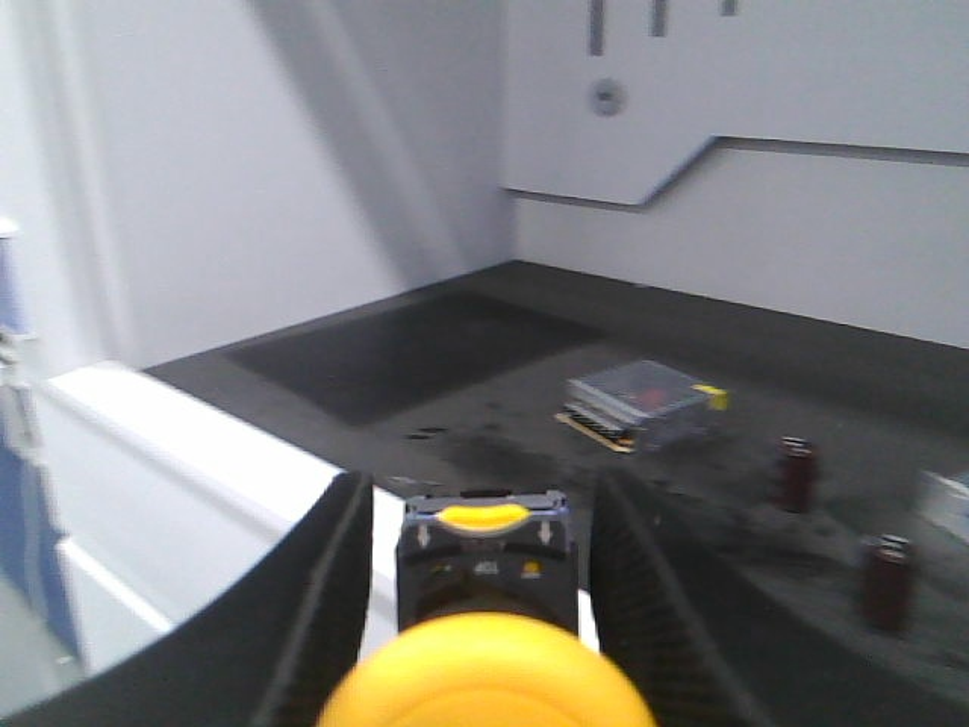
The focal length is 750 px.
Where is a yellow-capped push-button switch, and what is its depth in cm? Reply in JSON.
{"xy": [486, 518], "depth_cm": 12.7}
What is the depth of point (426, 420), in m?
0.731
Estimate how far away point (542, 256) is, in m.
1.323
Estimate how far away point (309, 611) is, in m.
0.079
